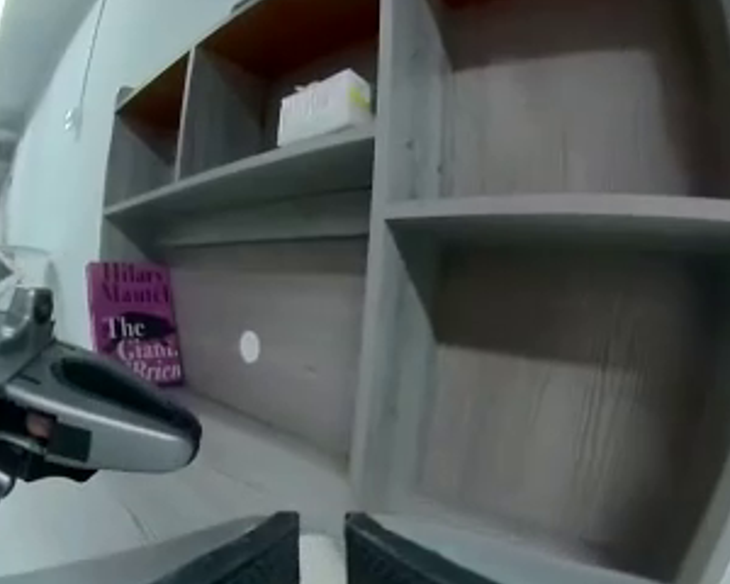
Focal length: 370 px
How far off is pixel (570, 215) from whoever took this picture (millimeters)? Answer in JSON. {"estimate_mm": 205}
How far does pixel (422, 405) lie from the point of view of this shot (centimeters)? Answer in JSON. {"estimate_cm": 35.6}
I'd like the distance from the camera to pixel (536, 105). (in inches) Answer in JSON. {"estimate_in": 13.0}
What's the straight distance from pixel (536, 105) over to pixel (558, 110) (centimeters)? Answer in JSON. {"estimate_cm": 2.2}
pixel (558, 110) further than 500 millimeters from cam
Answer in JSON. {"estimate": false}
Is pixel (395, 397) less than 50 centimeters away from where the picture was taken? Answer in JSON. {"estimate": true}
